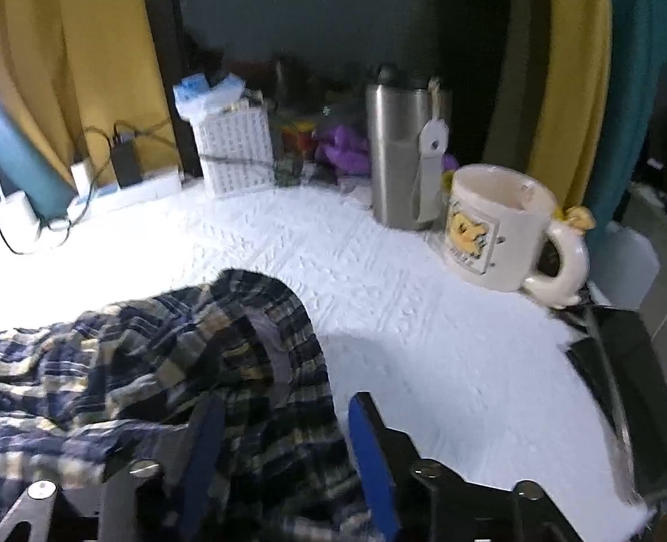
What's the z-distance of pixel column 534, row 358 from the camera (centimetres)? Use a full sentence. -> Pixel column 534, row 358 has a depth from the camera of 21.9 cm.
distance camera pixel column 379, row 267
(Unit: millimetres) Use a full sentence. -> From the viewpoint of this photo, pixel column 379, row 267 is 305 mm away.
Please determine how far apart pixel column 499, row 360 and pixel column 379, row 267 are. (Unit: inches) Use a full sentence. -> Measured in 3D, the distance from pixel column 499, row 360 to pixel column 379, row 267 is 5.1 in.
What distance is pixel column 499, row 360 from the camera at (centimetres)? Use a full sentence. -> Pixel column 499, row 360 appears at a camera distance of 21.9 cm.
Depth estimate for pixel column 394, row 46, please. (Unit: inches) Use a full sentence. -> Pixel column 394, row 46 has a depth from the camera of 18.5 in.
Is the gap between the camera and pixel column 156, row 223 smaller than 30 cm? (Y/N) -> N.
